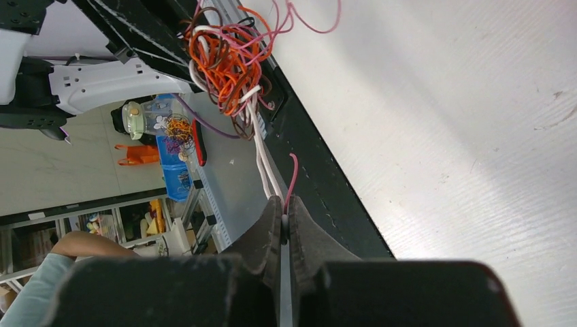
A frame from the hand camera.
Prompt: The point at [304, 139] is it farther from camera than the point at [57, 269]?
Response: no

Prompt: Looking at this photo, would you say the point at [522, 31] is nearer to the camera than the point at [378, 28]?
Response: yes

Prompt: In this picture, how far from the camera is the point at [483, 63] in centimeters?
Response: The camera is 26.7 centimetres from the point at [483, 63].

